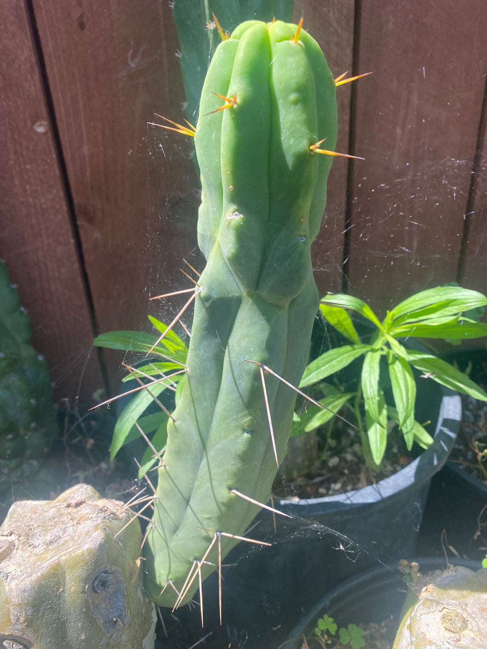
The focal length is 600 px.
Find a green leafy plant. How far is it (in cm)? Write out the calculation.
Position in the image: (147, 396)
Endpoints: (139, 476), (152, 317)
Span in the image = √((152 − 139)² + (476 − 317)²) = 160 px
Physical span ≈ 11.0 cm
Depth = focal length × physical span ÷ span in the image = 600 × 11.0 ÷ 160 = 41.2 cm
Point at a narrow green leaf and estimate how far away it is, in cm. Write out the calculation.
Position in the image: (402, 394)
Endpoints: (397, 356), (410, 448)
Span in the image = √((410 − 397)² + (448 − 356)²) = 93 px
Physical span ≈ 6.1 cm
Depth = focal length × physical span ÷ span in the image = 600 × 6.1 ÷ 93 = 39.4 cm
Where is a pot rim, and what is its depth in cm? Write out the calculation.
Position in the image: (401, 476)
Endpoints: (292, 514), (461, 418)
Span in the image = √((461 − 292)² + (514 − 418)²) = 194 px
Physical span ≈ 13.6 cm
Depth = focal length × physical span ÷ span in the image = 600 × 13.6 ÷ 194 = 42.1 cm
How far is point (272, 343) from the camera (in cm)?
30.2
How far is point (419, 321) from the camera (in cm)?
42.8
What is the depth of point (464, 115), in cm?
45.5
